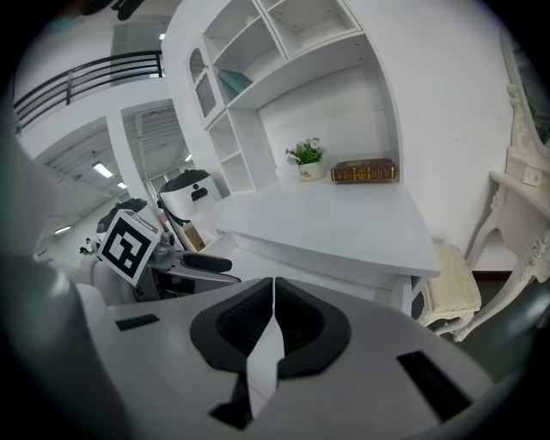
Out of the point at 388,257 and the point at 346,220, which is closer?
the point at 388,257

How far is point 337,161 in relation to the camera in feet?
2.055

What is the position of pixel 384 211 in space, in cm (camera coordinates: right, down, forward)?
(24.3, -1.1, 24.3)

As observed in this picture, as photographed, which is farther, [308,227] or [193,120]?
[193,120]

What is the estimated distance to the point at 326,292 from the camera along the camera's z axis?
7.5cm

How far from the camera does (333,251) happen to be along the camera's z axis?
204 millimetres

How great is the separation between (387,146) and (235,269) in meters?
0.818

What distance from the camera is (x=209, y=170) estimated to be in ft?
4.763

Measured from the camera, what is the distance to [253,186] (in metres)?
0.748

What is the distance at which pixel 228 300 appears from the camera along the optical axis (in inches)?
2.60

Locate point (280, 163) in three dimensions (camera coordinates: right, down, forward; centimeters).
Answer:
(2.8, -36.1, 84.7)

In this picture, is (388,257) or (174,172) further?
(174,172)

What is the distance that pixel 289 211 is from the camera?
388 millimetres

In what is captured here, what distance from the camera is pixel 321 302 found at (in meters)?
0.065

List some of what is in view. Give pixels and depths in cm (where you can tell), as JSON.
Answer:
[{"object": "cream chair", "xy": [451, 292]}, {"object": "plant", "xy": [307, 158], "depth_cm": 52.0}, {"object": "white desk", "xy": [344, 219], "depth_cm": 27.1}, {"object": "book", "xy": [364, 171], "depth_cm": 37.3}]

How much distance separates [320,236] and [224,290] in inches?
8.31

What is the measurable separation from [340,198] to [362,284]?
0.785 feet

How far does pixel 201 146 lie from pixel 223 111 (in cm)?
96.2
